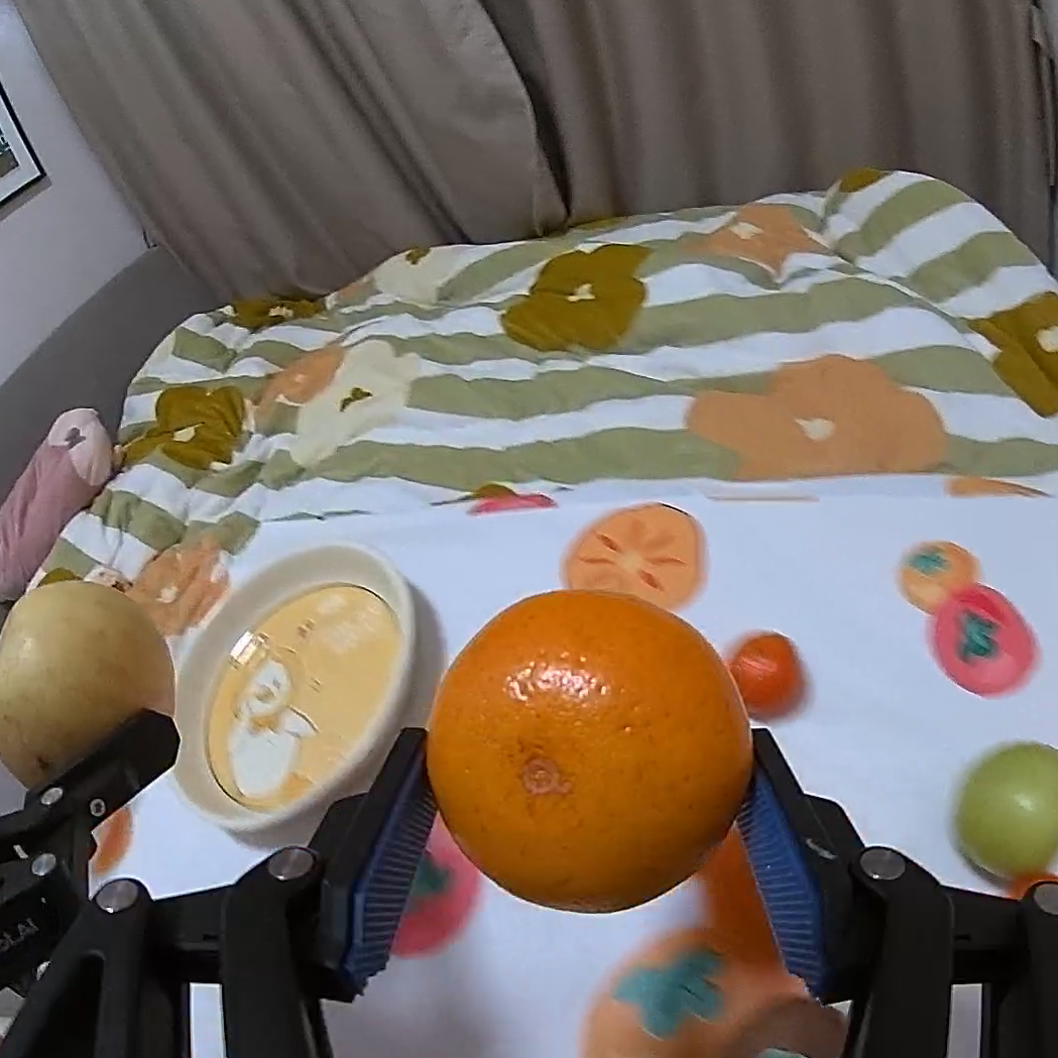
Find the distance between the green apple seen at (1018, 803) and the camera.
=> 17.2 cm
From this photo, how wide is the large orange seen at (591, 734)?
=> 5.6 cm
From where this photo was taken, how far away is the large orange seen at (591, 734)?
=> 9.4 cm
